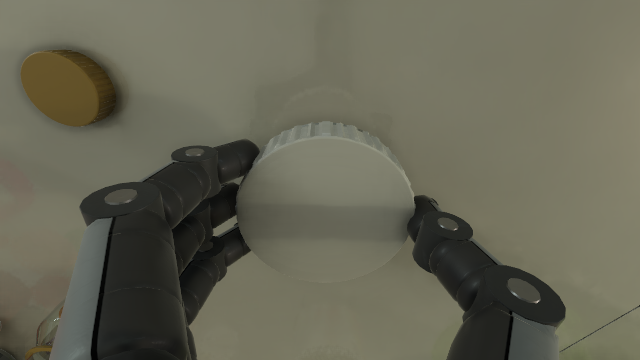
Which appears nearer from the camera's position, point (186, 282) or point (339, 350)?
point (186, 282)

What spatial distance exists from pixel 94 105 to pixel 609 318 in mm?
437

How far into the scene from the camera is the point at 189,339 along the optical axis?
89 millimetres

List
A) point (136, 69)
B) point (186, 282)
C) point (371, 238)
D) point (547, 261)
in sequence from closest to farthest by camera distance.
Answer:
point (186, 282) < point (371, 238) < point (136, 69) < point (547, 261)

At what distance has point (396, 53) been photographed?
5.74 inches

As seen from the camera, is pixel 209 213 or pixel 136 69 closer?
pixel 209 213

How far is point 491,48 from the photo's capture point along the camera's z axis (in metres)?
0.144

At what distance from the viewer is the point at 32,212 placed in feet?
0.645

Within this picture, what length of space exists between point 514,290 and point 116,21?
20.9 cm

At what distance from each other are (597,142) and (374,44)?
0.508 feet

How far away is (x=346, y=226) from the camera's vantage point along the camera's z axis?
0.125m

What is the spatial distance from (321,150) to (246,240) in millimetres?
59

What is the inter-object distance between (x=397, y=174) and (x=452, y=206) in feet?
0.338

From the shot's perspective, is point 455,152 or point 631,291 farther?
point 631,291

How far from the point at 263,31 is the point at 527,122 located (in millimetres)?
163

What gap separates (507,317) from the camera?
7.1cm

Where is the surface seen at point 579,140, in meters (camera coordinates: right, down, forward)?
(0.162, -0.025, 0.168)

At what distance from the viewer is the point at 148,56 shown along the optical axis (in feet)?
0.483

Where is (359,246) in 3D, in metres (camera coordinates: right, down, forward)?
(0.019, 0.032, 0.131)

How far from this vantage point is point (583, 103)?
15.7 cm

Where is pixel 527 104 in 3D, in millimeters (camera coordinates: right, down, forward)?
(122, -44, 158)

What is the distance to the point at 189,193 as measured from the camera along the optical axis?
8.6 cm

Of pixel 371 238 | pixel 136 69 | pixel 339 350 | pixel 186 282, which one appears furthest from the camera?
pixel 339 350
